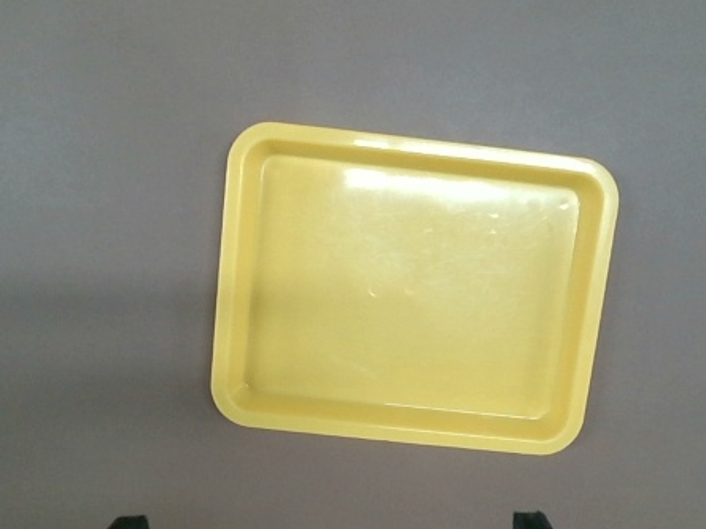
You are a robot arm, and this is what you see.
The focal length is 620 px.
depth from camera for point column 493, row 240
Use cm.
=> 55.3cm
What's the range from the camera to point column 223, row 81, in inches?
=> 21.4in
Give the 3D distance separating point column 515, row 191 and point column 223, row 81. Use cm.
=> 27.3cm
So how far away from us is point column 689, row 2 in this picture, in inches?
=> 20.8in
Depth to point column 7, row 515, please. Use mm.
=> 584mm
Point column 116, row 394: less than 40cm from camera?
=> No
